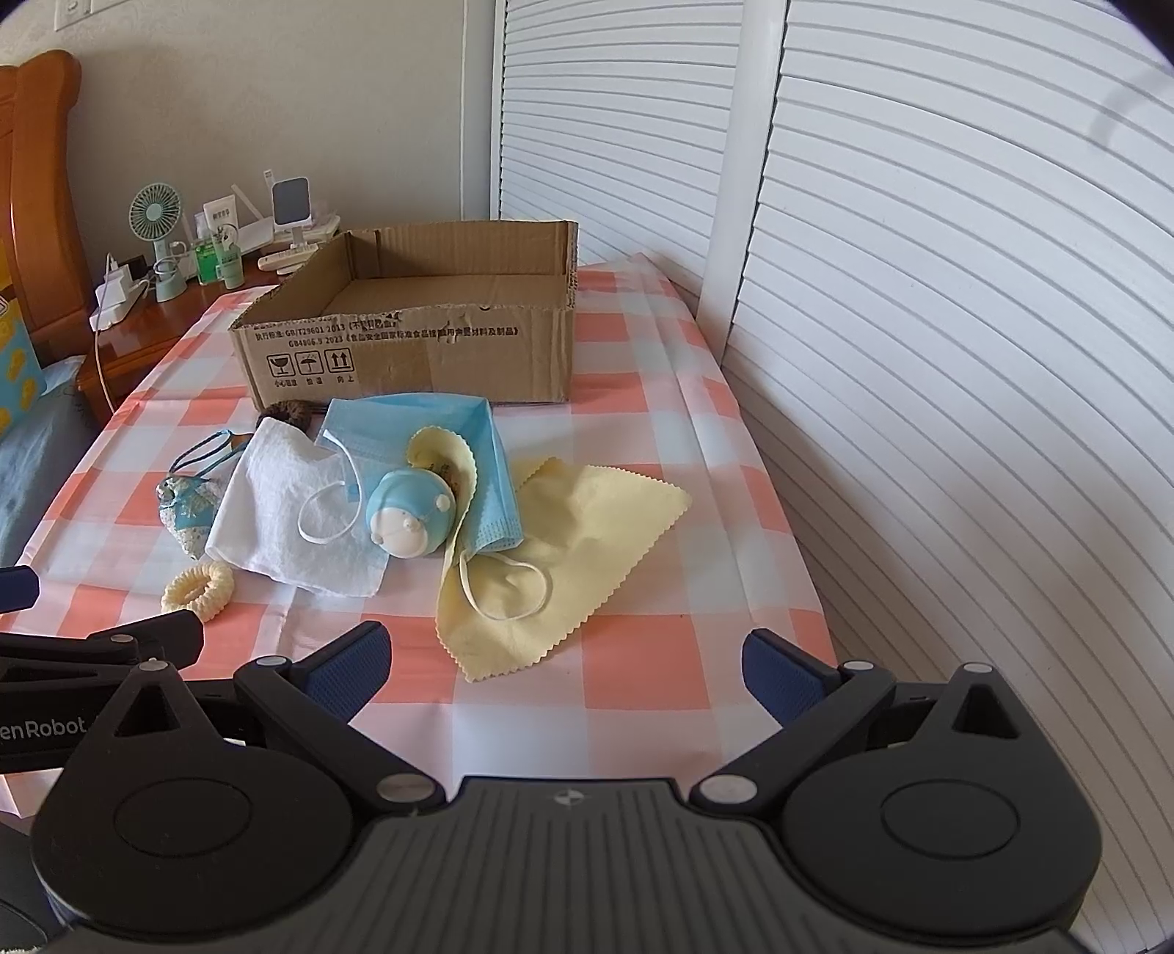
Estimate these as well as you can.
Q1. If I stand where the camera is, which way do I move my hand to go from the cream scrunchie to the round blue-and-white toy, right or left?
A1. right

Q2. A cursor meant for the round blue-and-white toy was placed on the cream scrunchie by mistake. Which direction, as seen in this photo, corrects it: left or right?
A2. right

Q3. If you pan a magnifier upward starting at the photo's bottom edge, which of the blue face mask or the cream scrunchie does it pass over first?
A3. the cream scrunchie

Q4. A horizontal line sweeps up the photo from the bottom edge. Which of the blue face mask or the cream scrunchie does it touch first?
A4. the cream scrunchie

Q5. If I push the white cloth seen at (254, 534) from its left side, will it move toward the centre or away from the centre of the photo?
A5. toward the centre

